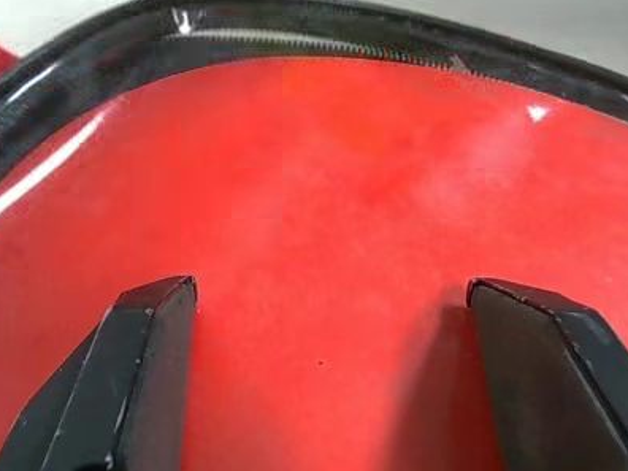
the surface at (x=65, y=57) vs the surface at (x=3, y=248) nearer = The surface at (x=3, y=248)
further back: the surface at (x=0, y=186) or the surface at (x=24, y=432) = The surface at (x=0, y=186)
the surface at (x=424, y=248) z-depth = 11.8 centimetres
the surface at (x=65, y=57) to the surface at (x=424, y=248) dist = 8.9 centimetres
farther target (the surface at (x=167, y=306), the surface at (x=384, y=298)) = The surface at (x=384, y=298)
